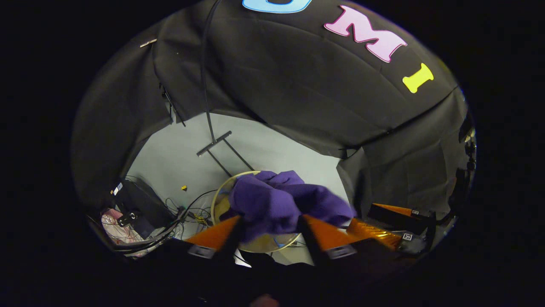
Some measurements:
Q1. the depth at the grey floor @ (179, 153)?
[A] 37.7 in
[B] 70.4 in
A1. [A] 37.7 in

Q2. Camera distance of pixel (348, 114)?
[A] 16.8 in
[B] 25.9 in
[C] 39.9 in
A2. [B] 25.9 in

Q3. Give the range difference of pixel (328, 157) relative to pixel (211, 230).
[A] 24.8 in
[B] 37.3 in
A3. [B] 37.3 in

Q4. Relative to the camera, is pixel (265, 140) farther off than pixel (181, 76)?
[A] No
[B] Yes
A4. [B] Yes

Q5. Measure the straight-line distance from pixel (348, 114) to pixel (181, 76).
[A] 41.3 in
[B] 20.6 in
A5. [A] 41.3 in

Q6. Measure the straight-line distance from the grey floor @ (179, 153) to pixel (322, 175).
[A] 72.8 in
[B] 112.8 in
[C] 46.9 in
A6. [C] 46.9 in

